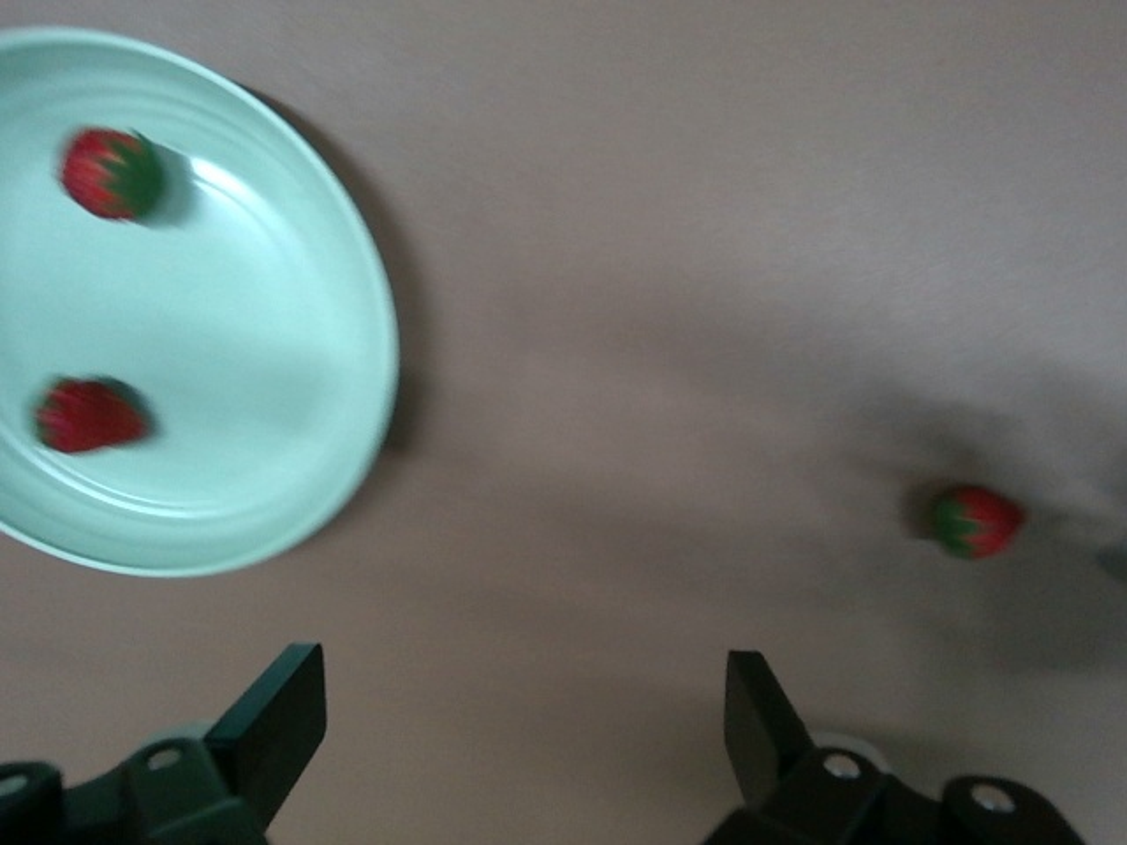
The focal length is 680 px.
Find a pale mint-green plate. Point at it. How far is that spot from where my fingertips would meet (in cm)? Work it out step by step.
Where the fingertips would meet: at (526, 688), depth ≈ 16.4 cm
Pale mint-green plate: at (266, 333), depth ≈ 26.9 cm
Forward = object depth - fingertip depth = 26.9 - 16.4 = 10.5 cm
Right of the fingertips ≈ -10.9 cm
Down from the fingertips ≈ -10.0 cm
Total distance = sqrt(forward^2 + right^2 + down^2) = sqrt(10.5^2 + (-10.9)^2 + (-10.0)^2) = 18.1 cm
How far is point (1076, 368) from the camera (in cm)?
29.3
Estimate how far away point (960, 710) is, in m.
0.35
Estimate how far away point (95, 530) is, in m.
0.28
